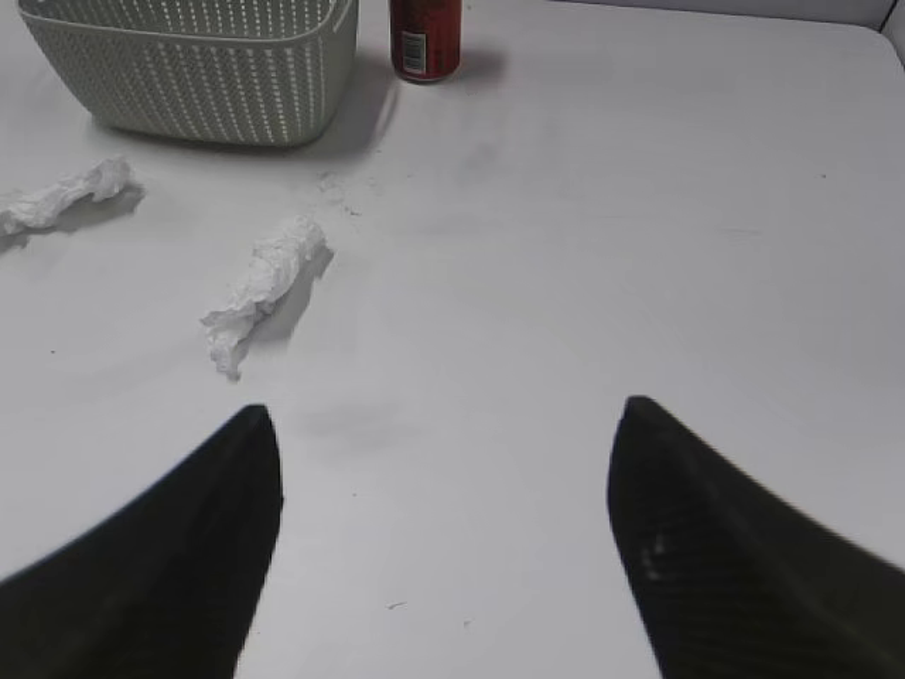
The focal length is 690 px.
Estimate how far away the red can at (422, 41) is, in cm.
52.2
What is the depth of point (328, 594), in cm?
30.2
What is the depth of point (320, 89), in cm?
46.0
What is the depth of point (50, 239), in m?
0.44
